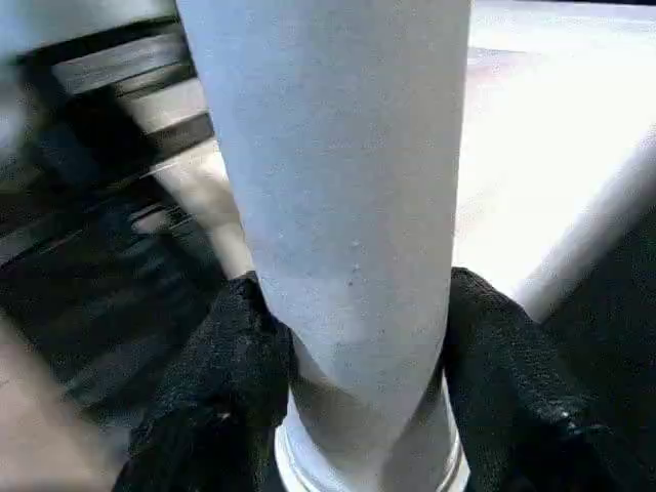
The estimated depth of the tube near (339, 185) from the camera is 2 inches.
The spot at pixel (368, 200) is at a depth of 2 inches.
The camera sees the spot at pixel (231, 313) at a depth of 3 inches.
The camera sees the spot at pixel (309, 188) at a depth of 2 inches.
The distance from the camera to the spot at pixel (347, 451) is 3 inches.
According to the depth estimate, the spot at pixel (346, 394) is 3 inches from the camera.
